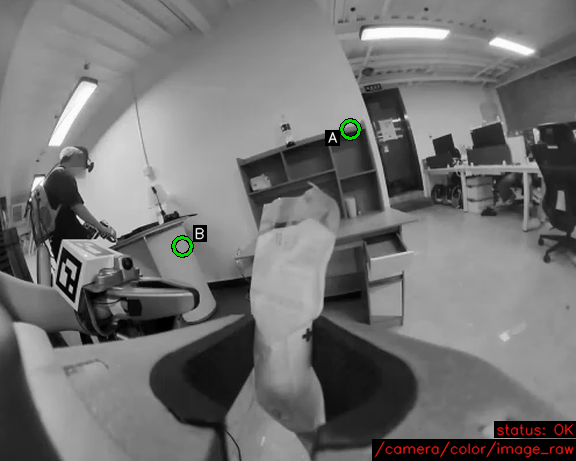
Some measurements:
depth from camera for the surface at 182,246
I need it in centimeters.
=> about 109.7 centimeters
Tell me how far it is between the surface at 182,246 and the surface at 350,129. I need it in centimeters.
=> about 135.6 centimeters
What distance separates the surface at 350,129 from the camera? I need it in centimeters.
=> about 97.9 centimeters
